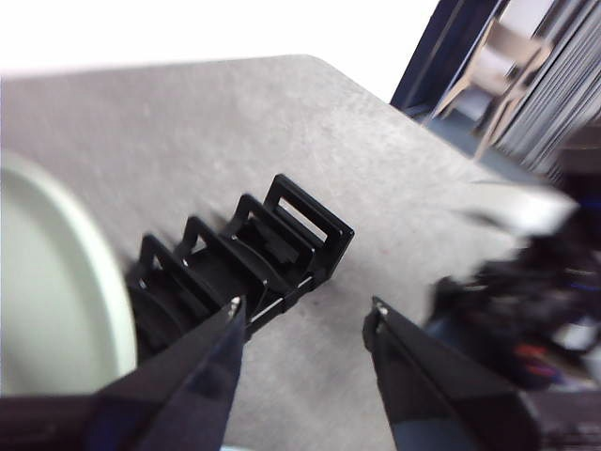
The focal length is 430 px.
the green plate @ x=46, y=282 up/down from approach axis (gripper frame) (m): down 0.052
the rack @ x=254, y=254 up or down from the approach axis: down
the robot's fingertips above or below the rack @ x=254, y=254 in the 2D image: below
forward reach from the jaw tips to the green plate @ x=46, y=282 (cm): 12.7
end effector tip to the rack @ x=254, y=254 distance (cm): 34.8
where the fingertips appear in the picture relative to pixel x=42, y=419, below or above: above
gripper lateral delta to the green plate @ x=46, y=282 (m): left 0.160
